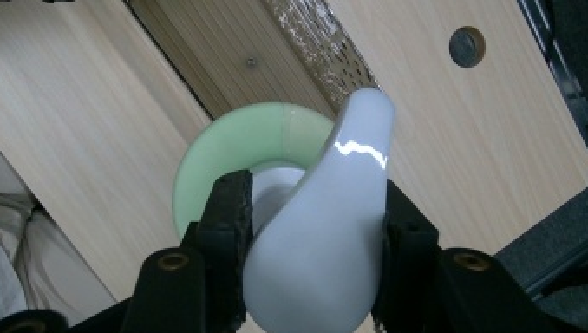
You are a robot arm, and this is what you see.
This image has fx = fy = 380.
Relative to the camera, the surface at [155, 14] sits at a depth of 16 in.
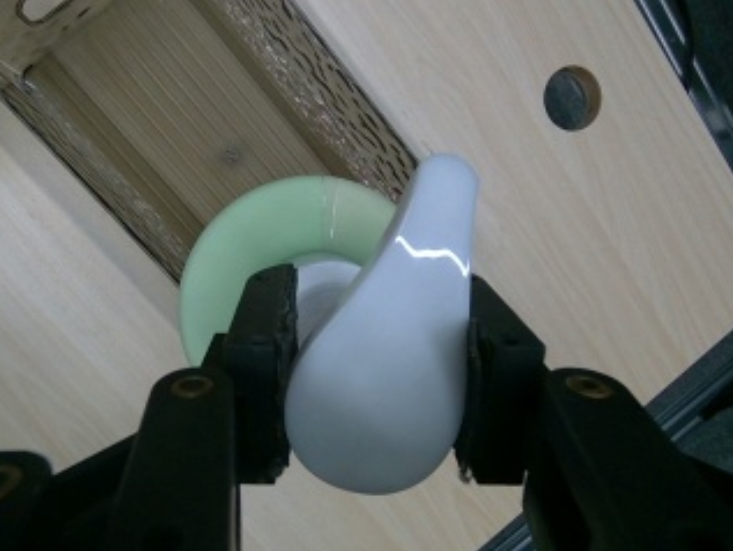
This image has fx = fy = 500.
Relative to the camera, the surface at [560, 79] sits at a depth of 16 in.
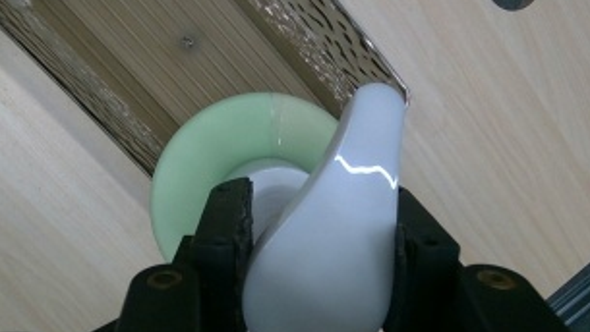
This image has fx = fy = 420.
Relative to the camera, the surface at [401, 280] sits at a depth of 3 in.
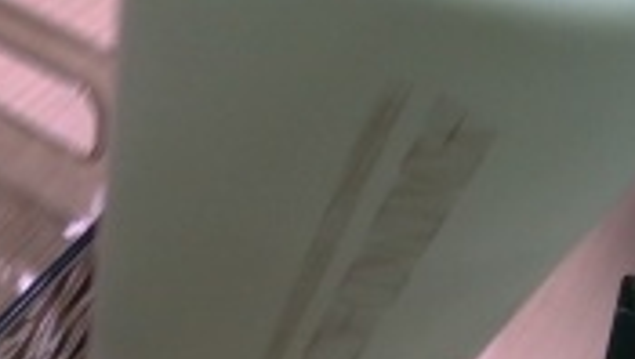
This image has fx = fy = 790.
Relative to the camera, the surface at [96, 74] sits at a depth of 8 in.
